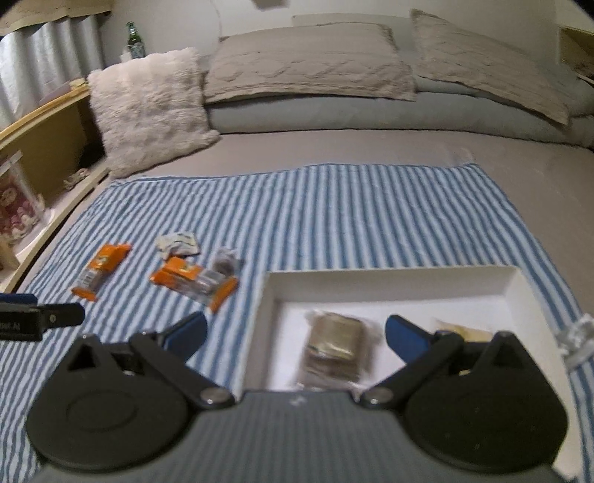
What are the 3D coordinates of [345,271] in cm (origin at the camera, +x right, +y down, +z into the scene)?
(5.3, 2.0, 30.3)

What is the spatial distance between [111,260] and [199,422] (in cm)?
46.8

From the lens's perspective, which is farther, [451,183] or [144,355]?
[451,183]

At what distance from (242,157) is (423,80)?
2.147 feet

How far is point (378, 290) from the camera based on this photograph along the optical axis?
31.3 centimetres

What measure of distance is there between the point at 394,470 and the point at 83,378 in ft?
0.248

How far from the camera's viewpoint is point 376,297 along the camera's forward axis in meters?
0.318

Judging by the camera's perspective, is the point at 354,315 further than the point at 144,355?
Yes

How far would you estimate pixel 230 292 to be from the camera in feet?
1.184

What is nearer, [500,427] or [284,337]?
[500,427]

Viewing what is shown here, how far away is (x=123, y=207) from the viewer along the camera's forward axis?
20.85 inches

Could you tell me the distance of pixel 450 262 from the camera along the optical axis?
0.352 meters

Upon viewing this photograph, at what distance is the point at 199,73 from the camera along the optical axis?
0.724 meters

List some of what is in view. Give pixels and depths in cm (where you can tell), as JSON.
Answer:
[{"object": "yellowish packet", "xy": [460, 328]}, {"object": "brown clear-wrapped block", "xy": [334, 340]}, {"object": "shallow white cardboard tray", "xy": [390, 282], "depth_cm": 30.6}, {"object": "crumpled silvery wrapper", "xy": [579, 338]}]

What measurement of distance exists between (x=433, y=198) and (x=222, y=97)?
709 mm

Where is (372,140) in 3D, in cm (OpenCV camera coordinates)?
(21.6, -32.6, 73.5)

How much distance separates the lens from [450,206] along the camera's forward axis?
44.9 cm

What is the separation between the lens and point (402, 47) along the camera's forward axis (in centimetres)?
86.5
